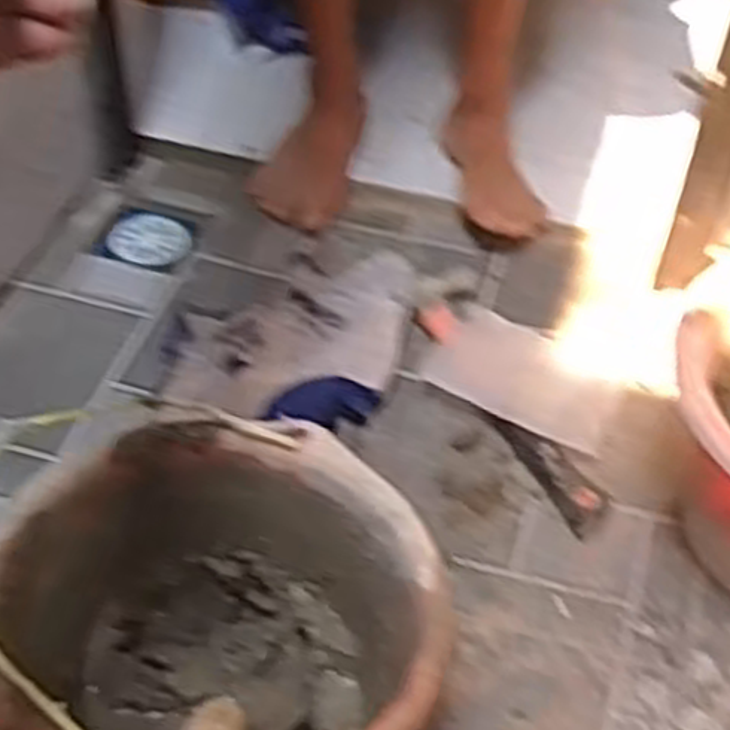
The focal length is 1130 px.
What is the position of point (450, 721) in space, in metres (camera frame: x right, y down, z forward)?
(0.065, 0.269, 0.829)

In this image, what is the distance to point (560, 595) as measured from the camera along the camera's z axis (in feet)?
3.006

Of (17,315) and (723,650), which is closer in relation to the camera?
(723,650)

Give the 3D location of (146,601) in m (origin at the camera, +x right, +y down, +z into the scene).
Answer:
(-0.167, 0.181, 0.850)

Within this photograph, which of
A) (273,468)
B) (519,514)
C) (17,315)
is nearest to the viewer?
(273,468)

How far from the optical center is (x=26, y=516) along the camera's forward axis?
0.719m

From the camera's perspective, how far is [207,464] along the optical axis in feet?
2.551

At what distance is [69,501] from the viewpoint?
0.739 meters

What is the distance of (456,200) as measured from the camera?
123.8 centimetres

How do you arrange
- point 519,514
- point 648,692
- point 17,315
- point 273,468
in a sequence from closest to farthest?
point 273,468 < point 648,692 < point 519,514 < point 17,315

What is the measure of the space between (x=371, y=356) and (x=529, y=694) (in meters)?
0.352

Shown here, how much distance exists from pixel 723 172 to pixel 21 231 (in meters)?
0.679

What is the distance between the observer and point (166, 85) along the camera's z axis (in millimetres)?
1388

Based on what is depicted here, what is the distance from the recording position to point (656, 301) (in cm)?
117.2

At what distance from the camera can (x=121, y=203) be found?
1.269 m

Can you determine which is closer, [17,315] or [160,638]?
[160,638]

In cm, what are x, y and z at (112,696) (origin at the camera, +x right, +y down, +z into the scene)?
(-18.0, 23.6, 78.5)

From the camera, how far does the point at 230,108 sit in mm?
1357

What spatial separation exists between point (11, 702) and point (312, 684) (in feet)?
0.767

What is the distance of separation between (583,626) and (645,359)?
321mm

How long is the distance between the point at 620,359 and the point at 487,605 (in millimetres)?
317

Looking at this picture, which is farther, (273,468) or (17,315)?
(17,315)

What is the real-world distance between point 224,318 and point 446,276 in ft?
0.751
